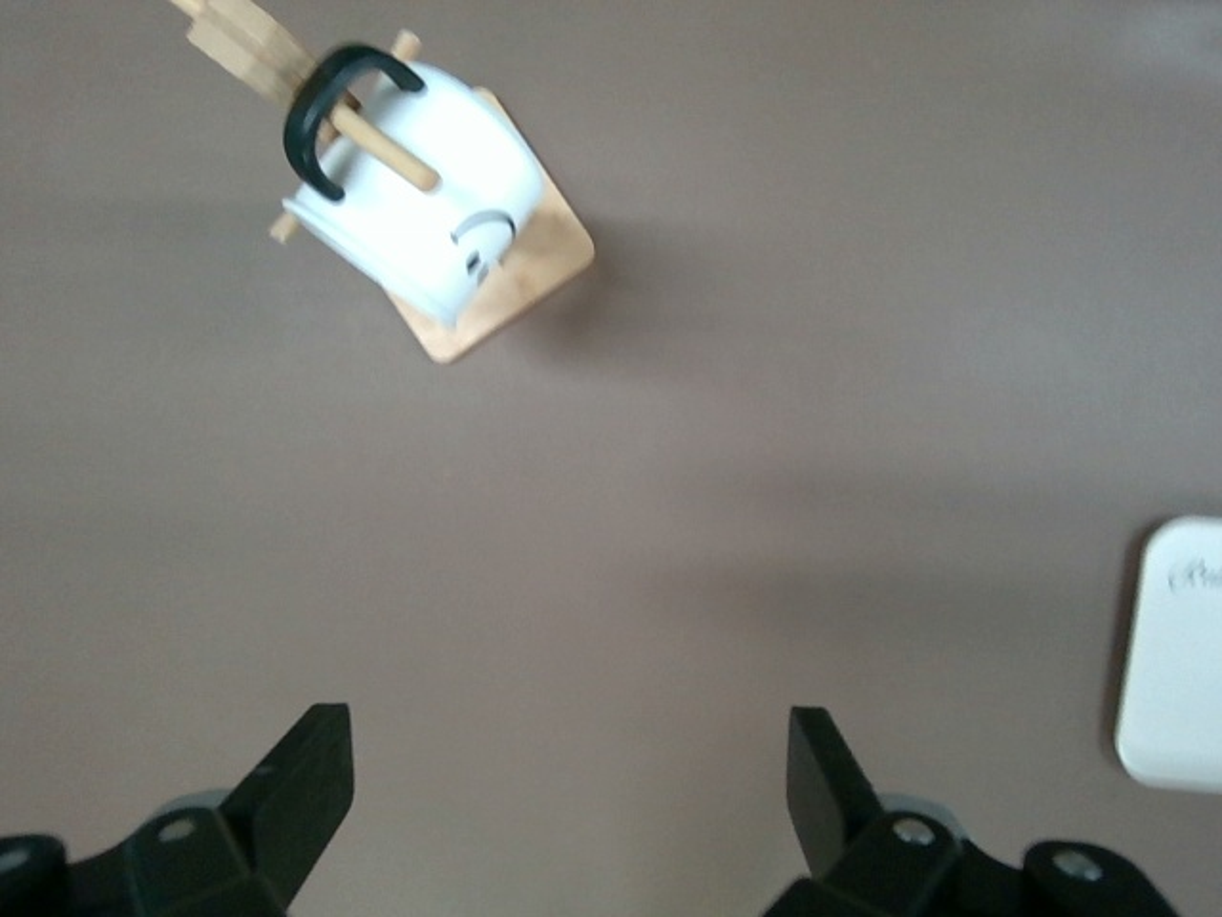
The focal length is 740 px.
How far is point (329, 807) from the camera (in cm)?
14.0
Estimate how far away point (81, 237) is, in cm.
62.1
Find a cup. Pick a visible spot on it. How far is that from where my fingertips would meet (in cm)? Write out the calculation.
Where the fingertips would meet: at (570, 746), depth ≈ 16.4 cm
Cup: at (430, 247), depth ≈ 32.0 cm
Forward = object depth - fingertip depth = 32.0 - 16.4 = 15.6 cm
Right of the fingertips ≈ -7.1 cm
Down from the fingertips ≈ -15.7 cm
Straight-line distance = sqrt(forward^2 + right^2 + down^2) = sqrt(15.6^2 + (-7.1)^2 + (-15.7)^2) = 23.2 cm
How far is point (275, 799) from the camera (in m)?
0.12
